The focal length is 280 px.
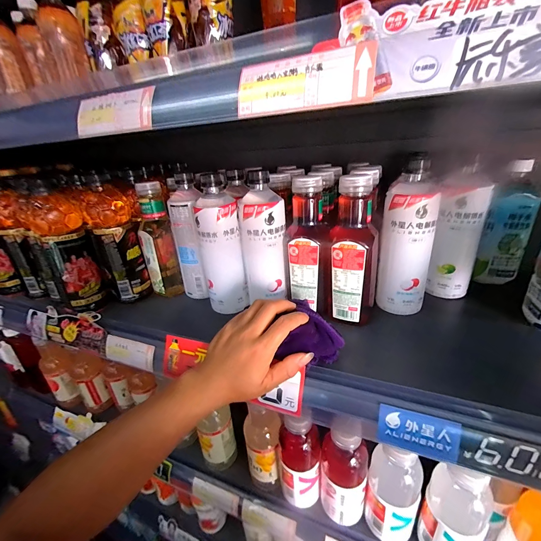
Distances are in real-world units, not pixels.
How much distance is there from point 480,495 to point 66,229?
667 mm

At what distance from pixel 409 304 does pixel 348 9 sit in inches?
13.57

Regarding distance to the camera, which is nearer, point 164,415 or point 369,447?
point 164,415

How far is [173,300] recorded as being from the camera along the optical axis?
20.31 inches

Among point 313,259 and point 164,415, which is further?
point 313,259

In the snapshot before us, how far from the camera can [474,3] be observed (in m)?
0.154

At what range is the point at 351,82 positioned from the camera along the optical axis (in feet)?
0.578

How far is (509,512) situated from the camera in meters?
0.345

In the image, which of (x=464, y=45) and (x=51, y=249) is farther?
(x=51, y=249)

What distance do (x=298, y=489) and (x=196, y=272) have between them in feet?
1.231

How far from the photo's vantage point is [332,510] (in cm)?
41.1

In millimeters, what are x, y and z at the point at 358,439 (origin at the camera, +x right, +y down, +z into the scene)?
(117, 225, 367)

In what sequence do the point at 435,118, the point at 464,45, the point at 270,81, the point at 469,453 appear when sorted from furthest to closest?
the point at 435,118, the point at 469,453, the point at 270,81, the point at 464,45

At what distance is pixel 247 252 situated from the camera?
0.409 m

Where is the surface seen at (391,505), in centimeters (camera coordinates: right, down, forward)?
(15.9, 30.9, 36.2)

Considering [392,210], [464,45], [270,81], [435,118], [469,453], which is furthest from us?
[435,118]

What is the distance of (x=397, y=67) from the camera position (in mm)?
165

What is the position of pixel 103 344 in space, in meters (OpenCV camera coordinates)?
(-0.268, 0.118, 0.440)

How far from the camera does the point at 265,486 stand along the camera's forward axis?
464mm

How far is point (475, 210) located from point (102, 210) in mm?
557

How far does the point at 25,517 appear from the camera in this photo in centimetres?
26.5

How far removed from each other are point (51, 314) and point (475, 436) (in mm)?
631

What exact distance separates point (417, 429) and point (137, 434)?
28.5cm
